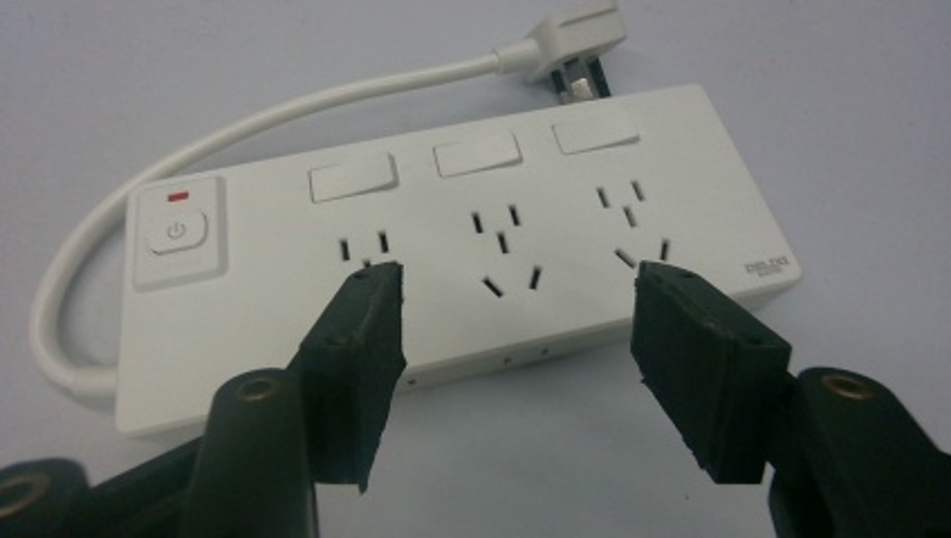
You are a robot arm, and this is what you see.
Wiping the photo from its right edge toward its left edge, which gets reached sooner, the square power button at (176, 207) or the white power strip?
Options: the square power button | the white power strip
Answer: the white power strip
Which way does the white power strip slide in the picture if it's pulled away from the square power button at (176, 207), right or left?
Options: left | right
Answer: right
